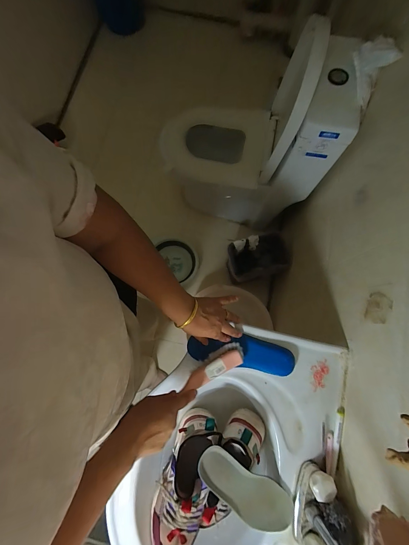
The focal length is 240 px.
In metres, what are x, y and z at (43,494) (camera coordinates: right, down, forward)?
(-0.112, 0.154, 0.170)

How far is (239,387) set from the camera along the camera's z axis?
524 mm

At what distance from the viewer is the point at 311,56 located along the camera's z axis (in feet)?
1.90

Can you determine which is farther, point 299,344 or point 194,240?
point 194,240

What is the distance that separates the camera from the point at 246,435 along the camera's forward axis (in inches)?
18.02

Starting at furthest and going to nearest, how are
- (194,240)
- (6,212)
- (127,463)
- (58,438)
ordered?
(194,240) > (127,463) > (58,438) > (6,212)

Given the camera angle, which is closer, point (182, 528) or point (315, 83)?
point (182, 528)

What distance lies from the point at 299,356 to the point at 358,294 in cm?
18.7

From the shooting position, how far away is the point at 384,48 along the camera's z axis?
561 millimetres

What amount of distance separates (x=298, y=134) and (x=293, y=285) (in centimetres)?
61.9

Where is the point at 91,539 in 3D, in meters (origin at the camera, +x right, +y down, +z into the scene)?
(-0.348, 0.821, 0.754)

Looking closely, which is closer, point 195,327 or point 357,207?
point 195,327

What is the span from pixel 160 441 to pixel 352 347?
0.42 metres

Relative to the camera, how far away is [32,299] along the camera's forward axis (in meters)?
0.16

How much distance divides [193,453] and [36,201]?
48.9cm

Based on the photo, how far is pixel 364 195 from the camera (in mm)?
615

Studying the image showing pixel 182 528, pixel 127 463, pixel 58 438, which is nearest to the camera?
pixel 58 438

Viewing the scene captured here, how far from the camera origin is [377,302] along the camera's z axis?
47.3 cm

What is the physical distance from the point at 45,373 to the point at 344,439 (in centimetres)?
56.1

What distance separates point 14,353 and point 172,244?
3.663 feet

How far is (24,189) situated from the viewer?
154mm

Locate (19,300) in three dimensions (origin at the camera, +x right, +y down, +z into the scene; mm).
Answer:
(-115, 18, 153)

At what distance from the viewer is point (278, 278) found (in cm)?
114.0
